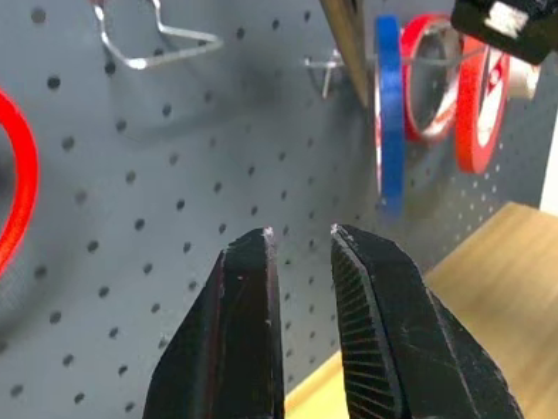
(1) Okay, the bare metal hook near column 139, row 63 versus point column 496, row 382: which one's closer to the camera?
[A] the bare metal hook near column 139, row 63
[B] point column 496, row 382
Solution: [B] point column 496, row 382
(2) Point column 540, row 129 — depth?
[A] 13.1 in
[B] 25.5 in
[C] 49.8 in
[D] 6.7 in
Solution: [B] 25.5 in
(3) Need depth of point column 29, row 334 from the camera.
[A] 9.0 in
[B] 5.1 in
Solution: [A] 9.0 in
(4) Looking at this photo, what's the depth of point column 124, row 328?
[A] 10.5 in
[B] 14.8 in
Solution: [A] 10.5 in
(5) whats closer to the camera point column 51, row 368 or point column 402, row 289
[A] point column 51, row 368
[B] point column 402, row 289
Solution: [B] point column 402, row 289
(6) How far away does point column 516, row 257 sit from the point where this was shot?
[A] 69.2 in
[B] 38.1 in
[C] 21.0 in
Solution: [C] 21.0 in
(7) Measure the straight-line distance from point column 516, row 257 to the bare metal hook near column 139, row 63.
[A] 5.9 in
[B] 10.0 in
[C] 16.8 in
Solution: [C] 16.8 in
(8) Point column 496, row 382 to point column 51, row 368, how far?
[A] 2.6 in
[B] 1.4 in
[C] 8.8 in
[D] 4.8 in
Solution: [C] 8.8 in
